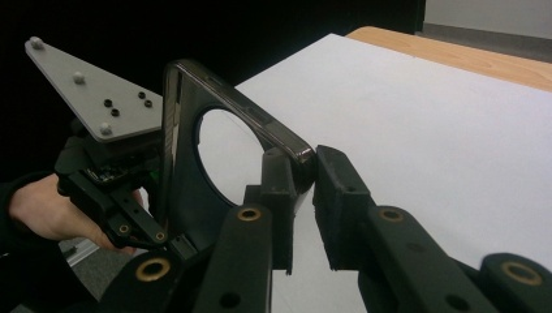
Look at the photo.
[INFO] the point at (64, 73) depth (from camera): 16.9 centimeters
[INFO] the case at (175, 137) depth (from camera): 14.7 centimeters
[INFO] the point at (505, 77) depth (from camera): 40.7 centimeters
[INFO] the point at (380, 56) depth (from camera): 48.7 centimeters
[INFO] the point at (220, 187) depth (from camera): 35.7 centimeters
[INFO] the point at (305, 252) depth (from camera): 27.0 centimeters
